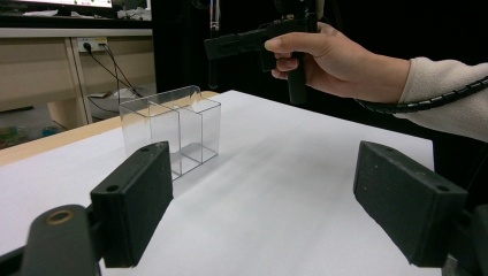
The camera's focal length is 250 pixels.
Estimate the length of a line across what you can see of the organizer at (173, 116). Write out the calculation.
True span ≈ 13.0 cm
Edges: (124, 145), (218, 124)
Span in pixels = √((218 − 124)² + (145 − 124)²) = 96 px
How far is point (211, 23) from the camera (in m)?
0.309
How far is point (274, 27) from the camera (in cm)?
29.0
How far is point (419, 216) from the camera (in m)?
0.071
